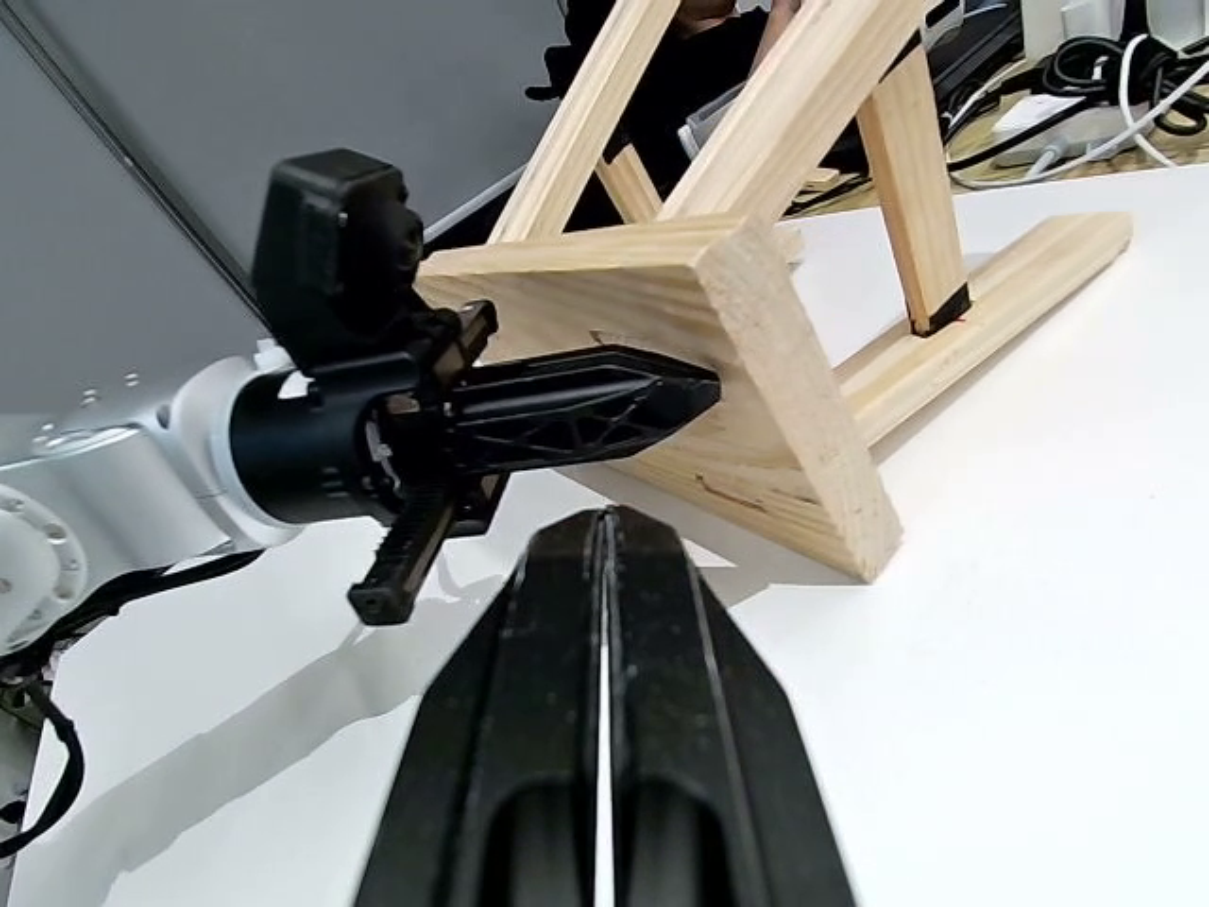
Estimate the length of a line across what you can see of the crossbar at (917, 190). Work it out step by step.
Actual span ~ 3.0 cm
Endpoints: (878, 198), (949, 185)
Apparent span = sqrt((949 - 878)**2 + (198 - 185)**2) = 72 px
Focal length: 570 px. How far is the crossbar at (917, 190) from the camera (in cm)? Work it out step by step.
Distance = focal length * actual span / apparent span = 570 * 3.0 / 72 = 23.8 cm
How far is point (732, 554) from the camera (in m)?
0.25
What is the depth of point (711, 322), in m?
0.16
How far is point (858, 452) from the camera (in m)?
0.19
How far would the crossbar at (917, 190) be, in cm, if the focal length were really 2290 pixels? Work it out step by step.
Distance = focal length * actual span / apparent span = 2290 * 3.0 / 72 = 95.4 cm
